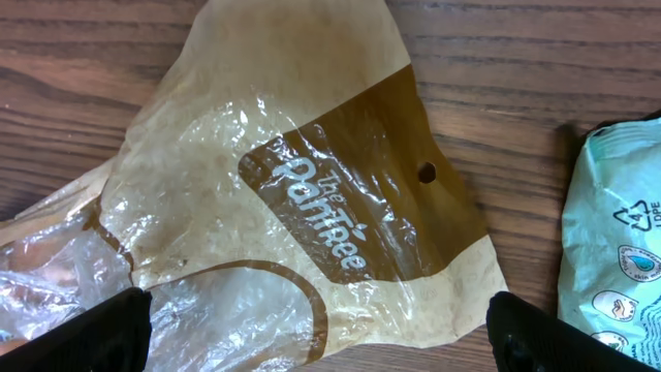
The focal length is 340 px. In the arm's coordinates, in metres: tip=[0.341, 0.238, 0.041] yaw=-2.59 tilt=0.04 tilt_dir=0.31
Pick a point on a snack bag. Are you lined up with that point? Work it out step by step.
Snack bag: pixel (309, 207)
Spot straight below the gripper: (330, 255)
Gap right in the picture ≈ -0.006 m
Gap up in the picture ≈ 0.020 m
Picture right, in the arm's axes = (cos(yaw), sin(yaw)) = (cos(-2.59), sin(-2.59)) = (-0.852, -0.524)
Picture up, in the arm's axes = (-sin(yaw), cos(yaw)) = (0.524, -0.852)
Move = gap right × picture right + gap up × picture up = -0.006 × (-0.852, -0.524) + 0.020 × (0.524, -0.852) = (0.016, -0.014) m
New position = tip + move = (0.341, 0.238) + (0.016, -0.014) = (0.357, 0.224) m
Length of the move = √(0.016² + (-0.014)²) = 0.021 m
Lined up (within 0.02 m)? 0.021 ≥ 0.02, so no
